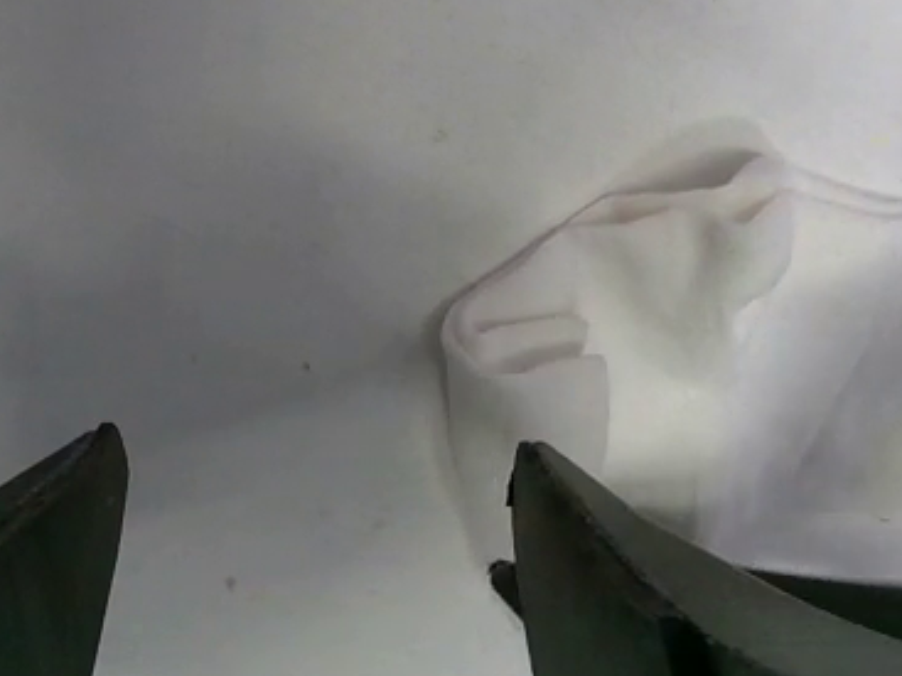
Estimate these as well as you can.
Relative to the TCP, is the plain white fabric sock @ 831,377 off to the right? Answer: yes
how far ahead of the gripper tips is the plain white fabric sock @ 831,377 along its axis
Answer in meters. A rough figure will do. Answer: 0.07
